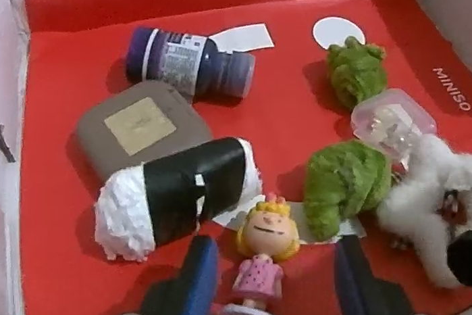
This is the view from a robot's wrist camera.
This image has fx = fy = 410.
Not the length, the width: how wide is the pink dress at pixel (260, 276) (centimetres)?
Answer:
1.4 cm.
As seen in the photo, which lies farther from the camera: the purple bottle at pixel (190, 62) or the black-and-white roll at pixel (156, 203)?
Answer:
The purple bottle.
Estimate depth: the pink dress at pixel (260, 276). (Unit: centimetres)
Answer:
13.0 cm.
